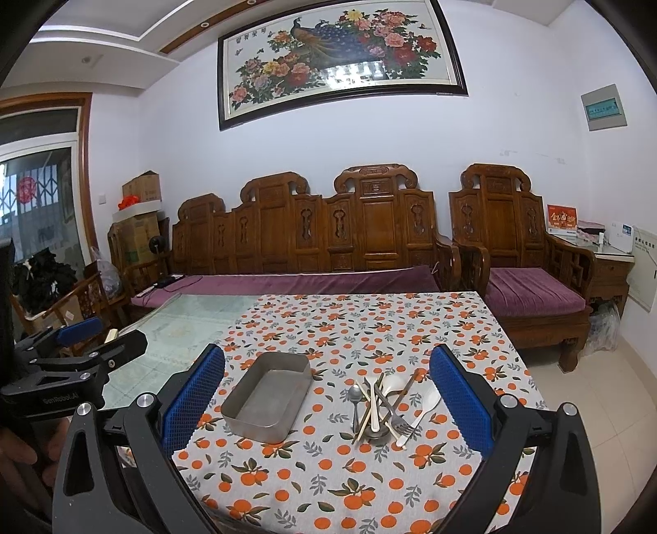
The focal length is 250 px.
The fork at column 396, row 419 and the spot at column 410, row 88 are 174 centimeters apart.
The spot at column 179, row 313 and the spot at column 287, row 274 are 80 centimeters apart.
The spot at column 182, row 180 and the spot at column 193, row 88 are 88 centimeters apart.
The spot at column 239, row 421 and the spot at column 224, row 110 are 208 centimeters apart.
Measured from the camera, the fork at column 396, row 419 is 39 centimeters away.
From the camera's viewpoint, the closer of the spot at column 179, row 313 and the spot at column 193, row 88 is the spot at column 179, row 313.
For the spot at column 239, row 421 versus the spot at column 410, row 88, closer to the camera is the spot at column 239, row 421.
